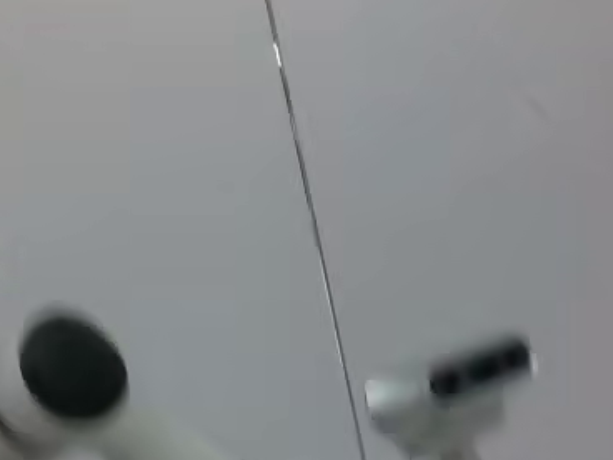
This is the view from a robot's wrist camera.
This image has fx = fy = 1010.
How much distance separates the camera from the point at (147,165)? 90.1 cm
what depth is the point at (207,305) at 88.7 cm
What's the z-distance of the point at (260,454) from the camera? 86.9 cm
